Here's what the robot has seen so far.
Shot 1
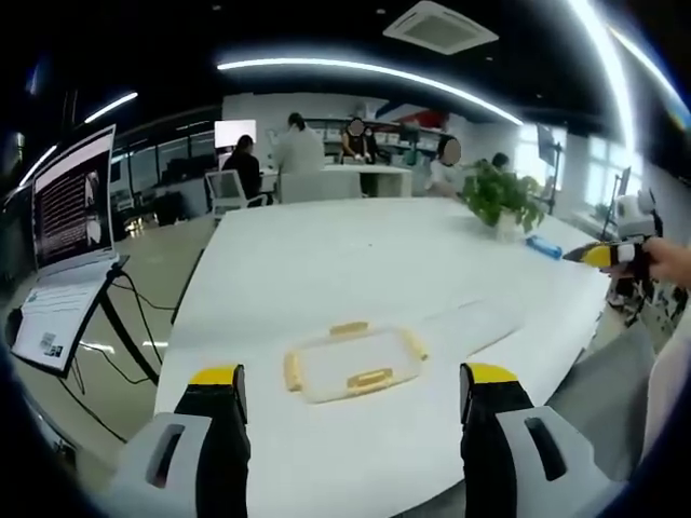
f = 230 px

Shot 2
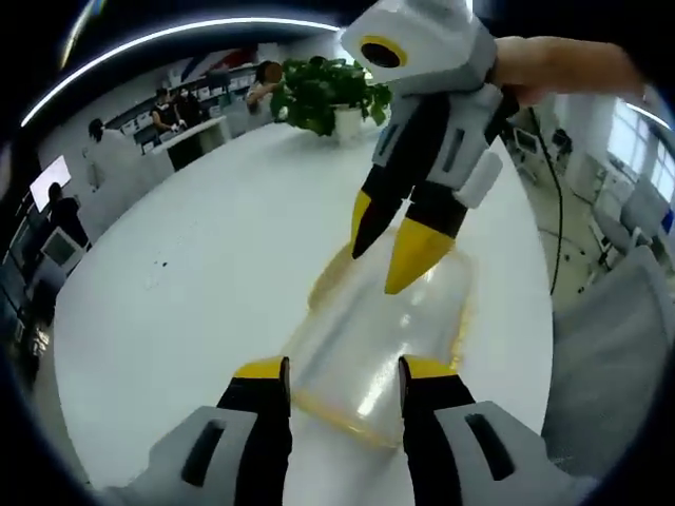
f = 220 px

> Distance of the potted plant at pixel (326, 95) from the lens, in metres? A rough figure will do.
around 0.5 m
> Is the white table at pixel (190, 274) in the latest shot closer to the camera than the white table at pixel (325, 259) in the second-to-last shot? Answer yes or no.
yes
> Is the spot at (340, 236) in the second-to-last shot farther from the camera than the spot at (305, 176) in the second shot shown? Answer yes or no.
yes
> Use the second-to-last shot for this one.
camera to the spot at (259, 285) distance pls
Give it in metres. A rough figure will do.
around 0.5 m
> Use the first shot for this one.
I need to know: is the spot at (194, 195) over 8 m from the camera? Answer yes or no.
no
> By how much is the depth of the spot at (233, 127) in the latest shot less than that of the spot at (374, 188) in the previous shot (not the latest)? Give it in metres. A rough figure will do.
1.3 m
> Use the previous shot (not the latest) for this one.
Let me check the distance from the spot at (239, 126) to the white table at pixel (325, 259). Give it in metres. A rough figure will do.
around 2.8 m
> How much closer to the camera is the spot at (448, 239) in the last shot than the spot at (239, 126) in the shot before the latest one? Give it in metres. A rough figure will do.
2.2 m
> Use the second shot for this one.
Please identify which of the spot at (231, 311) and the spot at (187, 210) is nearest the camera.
the spot at (231, 311)
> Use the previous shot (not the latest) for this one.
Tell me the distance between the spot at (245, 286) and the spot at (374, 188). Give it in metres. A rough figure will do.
around 3.7 m
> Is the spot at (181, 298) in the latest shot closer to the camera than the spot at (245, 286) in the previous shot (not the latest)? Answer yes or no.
yes
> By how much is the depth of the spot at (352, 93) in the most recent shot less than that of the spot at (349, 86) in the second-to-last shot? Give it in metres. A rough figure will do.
3.6 m
